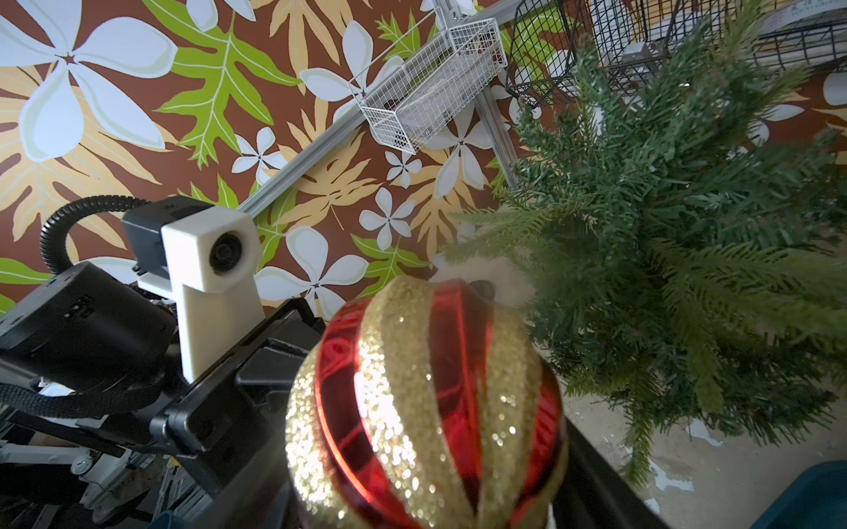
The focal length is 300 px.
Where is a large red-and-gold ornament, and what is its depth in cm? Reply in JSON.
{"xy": [425, 425], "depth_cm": 5.9}
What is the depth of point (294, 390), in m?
0.073
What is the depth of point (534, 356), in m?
0.073
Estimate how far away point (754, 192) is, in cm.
17.3
